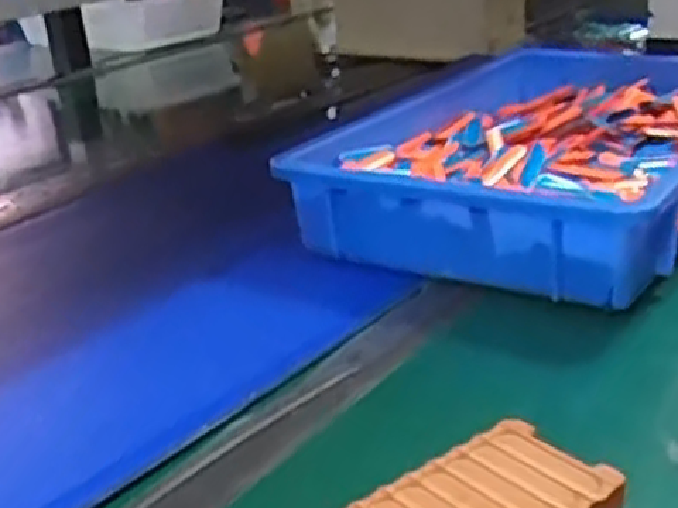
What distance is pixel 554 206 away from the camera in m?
0.60

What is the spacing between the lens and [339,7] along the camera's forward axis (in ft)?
5.86

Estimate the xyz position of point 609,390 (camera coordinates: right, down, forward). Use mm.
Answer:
(151, 76, 546)

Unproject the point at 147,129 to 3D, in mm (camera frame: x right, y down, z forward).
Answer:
(-398, -261, 2109)

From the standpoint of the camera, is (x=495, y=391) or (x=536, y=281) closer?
(x=495, y=391)

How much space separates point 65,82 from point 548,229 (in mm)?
1123

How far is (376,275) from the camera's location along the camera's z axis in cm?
71.5

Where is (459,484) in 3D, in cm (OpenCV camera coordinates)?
(5.6, 10.7, 45.7)

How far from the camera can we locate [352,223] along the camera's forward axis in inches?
28.07

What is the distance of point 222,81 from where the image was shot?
181.5 cm

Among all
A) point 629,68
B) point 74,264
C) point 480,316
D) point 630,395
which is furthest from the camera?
point 629,68

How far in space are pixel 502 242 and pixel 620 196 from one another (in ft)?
0.38

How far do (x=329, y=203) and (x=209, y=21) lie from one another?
4.183 ft

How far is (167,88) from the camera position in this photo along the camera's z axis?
1.73m

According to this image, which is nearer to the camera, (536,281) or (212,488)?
(212,488)

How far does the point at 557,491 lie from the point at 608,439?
73 mm

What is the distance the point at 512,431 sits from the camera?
49.3 centimetres

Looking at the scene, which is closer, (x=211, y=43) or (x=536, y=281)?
(x=536, y=281)

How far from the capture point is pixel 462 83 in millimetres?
1001

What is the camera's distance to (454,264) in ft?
2.24

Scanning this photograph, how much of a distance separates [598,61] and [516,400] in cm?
56.4

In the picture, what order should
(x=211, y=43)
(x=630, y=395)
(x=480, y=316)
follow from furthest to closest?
1. (x=211, y=43)
2. (x=480, y=316)
3. (x=630, y=395)

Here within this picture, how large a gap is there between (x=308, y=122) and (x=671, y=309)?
67.5 centimetres
